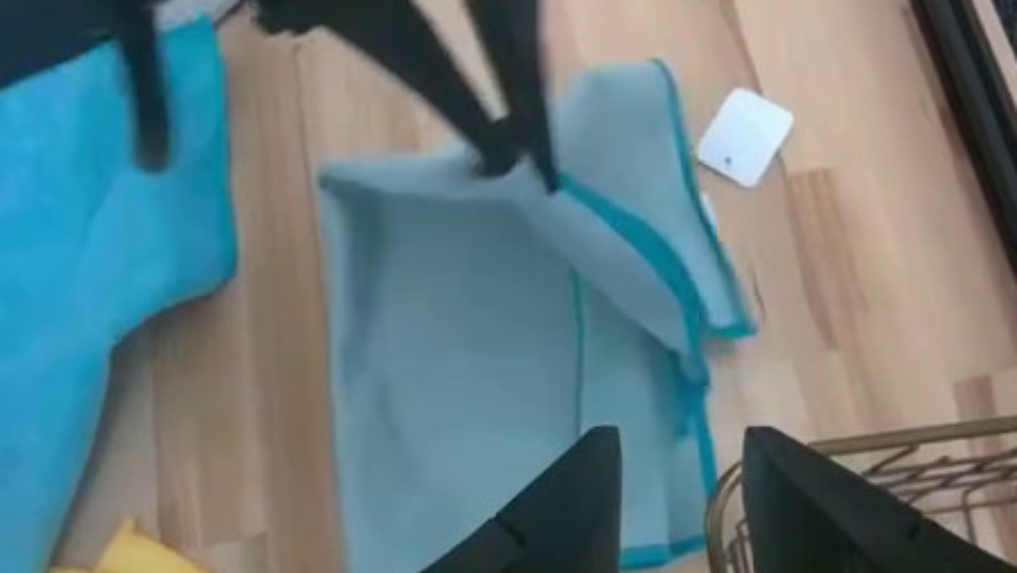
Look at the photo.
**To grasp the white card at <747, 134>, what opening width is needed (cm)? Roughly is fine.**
That'd be about 3 cm.

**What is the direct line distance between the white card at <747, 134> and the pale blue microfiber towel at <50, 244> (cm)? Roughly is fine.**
33 cm

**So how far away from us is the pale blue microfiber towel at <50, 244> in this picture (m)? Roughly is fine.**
0.33 m.

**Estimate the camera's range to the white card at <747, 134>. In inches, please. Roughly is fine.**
About 14 in from the camera.

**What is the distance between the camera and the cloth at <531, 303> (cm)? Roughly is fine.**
Roughly 34 cm.

